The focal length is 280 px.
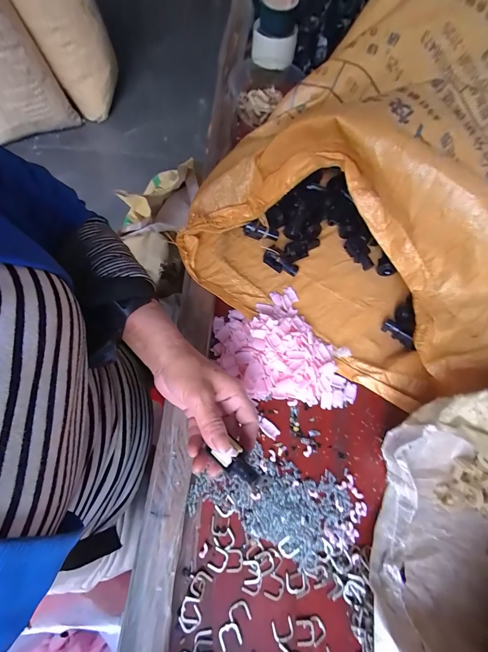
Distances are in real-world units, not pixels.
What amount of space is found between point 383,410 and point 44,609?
0.639 m

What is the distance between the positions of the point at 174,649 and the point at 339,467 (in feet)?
0.755

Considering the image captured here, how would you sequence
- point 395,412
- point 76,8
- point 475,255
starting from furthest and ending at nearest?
point 76,8 > point 395,412 > point 475,255

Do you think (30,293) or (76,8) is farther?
(76,8)

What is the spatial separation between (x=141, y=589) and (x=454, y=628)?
0.299 metres

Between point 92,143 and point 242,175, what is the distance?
5.432ft

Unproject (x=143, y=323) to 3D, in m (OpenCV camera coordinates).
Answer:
(-0.094, 0.000, 0.259)

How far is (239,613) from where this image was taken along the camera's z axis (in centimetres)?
24.2

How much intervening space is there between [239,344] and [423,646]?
1.072ft

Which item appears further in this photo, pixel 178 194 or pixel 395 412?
pixel 178 194

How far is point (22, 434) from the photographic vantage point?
14.8cm

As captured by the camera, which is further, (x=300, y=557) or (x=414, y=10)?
(x=414, y=10)

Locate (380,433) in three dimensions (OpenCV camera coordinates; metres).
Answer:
(0.163, 0.131, 0.328)

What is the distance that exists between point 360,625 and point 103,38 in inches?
83.96

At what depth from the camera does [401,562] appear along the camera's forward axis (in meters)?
0.266

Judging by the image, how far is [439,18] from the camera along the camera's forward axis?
419 millimetres

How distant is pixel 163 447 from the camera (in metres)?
0.286

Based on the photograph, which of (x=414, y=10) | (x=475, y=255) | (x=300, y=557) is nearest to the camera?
(x=300, y=557)

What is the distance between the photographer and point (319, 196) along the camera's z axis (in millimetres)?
448

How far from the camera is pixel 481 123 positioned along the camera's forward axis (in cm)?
37.7

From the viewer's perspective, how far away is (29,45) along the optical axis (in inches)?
50.77

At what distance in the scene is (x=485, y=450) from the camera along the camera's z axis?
0.223m

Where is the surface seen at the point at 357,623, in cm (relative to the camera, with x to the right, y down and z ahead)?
(10.7, 28.3, 24.4)
